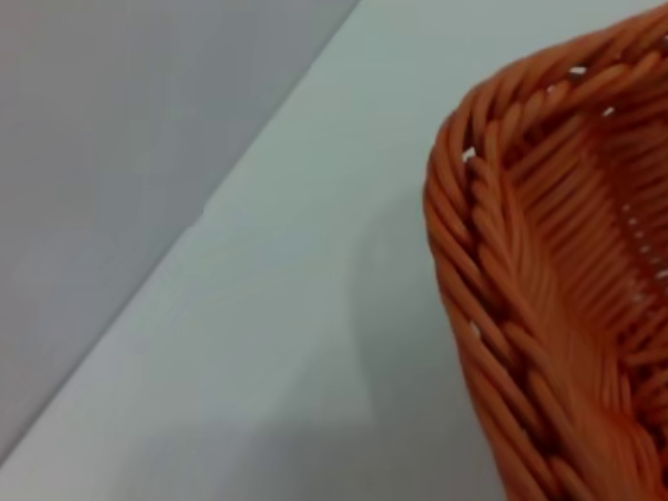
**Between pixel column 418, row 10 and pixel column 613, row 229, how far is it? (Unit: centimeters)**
about 11.9 centimeters

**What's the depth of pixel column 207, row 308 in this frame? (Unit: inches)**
about 11.8 inches

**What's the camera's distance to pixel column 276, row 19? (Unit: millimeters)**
about 301 millimeters

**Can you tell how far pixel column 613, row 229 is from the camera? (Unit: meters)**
about 0.247 meters

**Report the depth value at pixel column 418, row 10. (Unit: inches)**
about 13.1 inches

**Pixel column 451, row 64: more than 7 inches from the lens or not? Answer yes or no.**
yes

